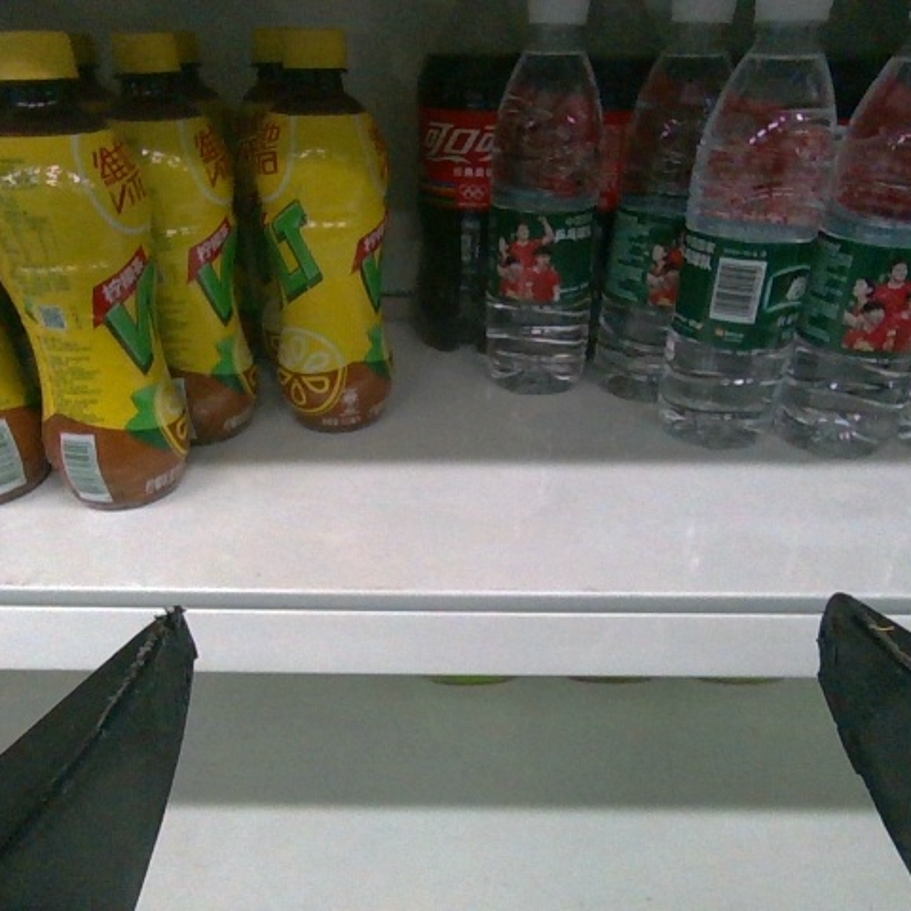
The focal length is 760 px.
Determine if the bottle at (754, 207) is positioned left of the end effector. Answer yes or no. no
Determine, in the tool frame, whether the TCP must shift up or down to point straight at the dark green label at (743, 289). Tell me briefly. You'd move down.
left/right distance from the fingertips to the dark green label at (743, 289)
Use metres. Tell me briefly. My estimate is 0.146m to the right.
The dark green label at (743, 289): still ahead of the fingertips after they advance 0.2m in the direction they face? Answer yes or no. yes
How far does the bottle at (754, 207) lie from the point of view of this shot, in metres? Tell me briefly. About 0.360m from the camera.
